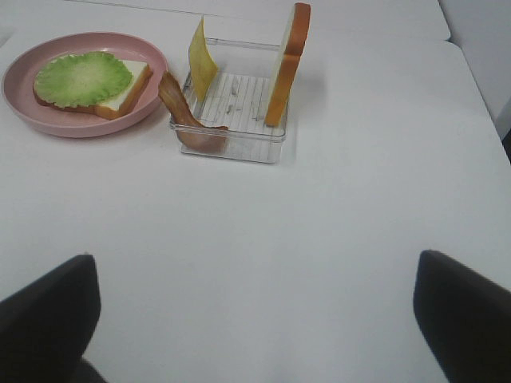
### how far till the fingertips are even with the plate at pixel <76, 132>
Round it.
14 inches

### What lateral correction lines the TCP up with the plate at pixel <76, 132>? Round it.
8 inches left

